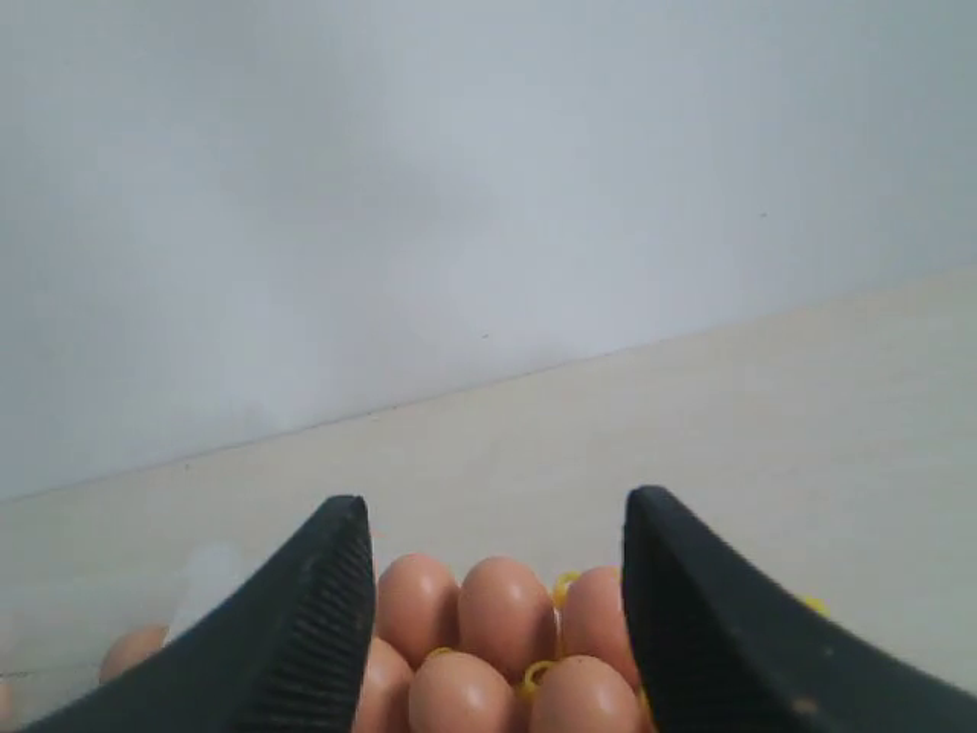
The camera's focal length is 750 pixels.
If I wanted my jaws lined up with the smooth brown egg near <460, 695>, how far would I slide sideways? No need to be exact.
Roughly 1cm to the left.
How far in the gripper's pointing direction does the smooth brown egg near <460, 695> lie beyond the fingertips? No need to be exact.
The smooth brown egg near <460, 695> is 12cm ahead.
In the wrist camera image, does the gripper need to move up or down to point straight at the smooth brown egg near <460, 695>?
Down in the wrist-cam view.
